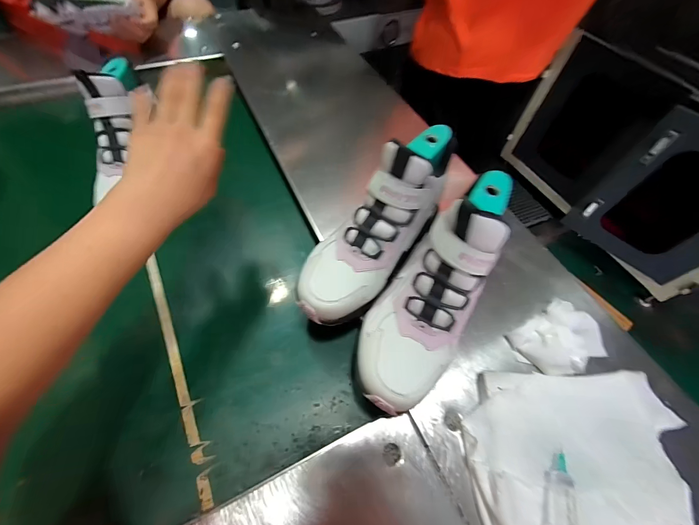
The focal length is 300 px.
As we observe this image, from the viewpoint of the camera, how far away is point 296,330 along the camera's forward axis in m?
0.384

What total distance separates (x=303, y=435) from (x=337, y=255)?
0.200 m

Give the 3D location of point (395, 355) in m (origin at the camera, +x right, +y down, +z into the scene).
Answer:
(0.043, 0.089, 0.284)

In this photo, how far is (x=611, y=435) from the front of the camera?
291 millimetres

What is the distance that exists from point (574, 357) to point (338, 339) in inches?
10.58

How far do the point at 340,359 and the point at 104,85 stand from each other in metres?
0.480

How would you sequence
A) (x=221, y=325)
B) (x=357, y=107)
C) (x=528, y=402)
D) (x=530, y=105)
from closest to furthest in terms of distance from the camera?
(x=528, y=402) → (x=221, y=325) → (x=357, y=107) → (x=530, y=105)

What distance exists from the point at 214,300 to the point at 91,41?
71.3cm

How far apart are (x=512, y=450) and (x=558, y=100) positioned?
1478 mm

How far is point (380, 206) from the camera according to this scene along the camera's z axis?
1.024 feet

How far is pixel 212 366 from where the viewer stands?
0.352 m

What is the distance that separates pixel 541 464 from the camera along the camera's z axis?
0.280m

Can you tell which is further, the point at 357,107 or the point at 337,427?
the point at 357,107

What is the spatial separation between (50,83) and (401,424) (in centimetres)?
84.4

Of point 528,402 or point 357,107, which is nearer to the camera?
point 528,402

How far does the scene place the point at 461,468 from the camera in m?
0.287

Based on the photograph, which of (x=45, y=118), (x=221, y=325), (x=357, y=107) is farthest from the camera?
(x=357, y=107)

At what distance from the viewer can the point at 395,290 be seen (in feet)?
1.074

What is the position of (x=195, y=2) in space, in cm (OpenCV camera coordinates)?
(-40.2, -68.0, 78.0)

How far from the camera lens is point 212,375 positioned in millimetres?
347

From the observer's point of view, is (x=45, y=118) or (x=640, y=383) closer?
(x=640, y=383)

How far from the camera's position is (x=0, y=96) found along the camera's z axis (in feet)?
1.812

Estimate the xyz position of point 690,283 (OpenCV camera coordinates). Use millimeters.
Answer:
(1238, 75, 1084)
